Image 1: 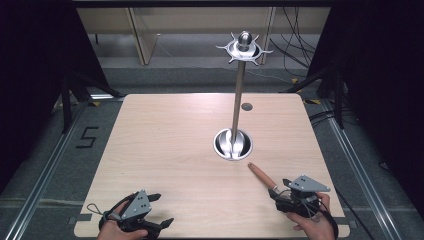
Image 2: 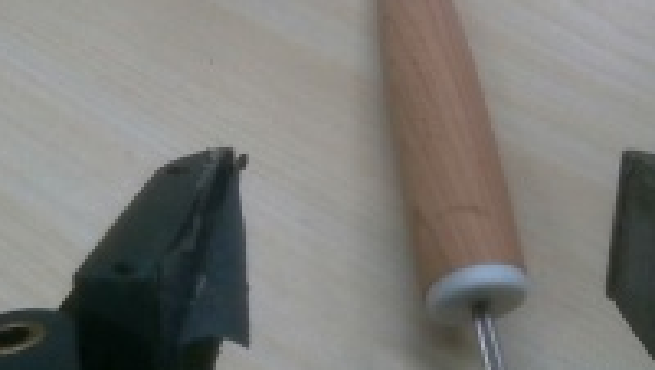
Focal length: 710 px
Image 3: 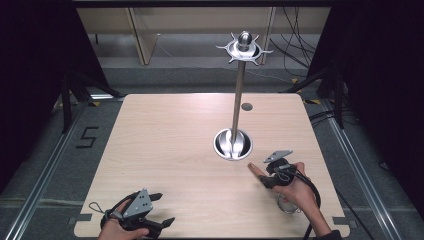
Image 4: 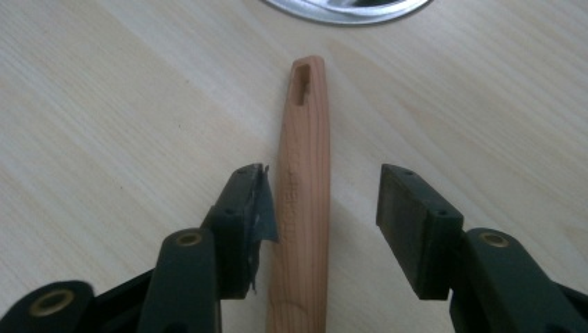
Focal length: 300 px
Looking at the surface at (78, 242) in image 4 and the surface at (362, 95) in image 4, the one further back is the surface at (362, 95) in image 4.
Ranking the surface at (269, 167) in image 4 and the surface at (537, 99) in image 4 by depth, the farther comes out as the surface at (537, 99) in image 4.
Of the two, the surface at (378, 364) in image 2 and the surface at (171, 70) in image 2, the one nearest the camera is the surface at (378, 364) in image 2.
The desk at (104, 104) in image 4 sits 137 mm from the camera.
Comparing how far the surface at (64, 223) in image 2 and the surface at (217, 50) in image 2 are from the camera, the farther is the surface at (217, 50) in image 2.
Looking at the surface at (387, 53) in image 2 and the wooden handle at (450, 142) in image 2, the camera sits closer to the wooden handle at (450, 142) in image 2.
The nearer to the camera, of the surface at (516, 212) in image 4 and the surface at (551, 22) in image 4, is the surface at (516, 212) in image 4.
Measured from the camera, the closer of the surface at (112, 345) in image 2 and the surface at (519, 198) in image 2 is the surface at (112, 345) in image 2.
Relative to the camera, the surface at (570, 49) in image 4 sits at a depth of 173 mm.
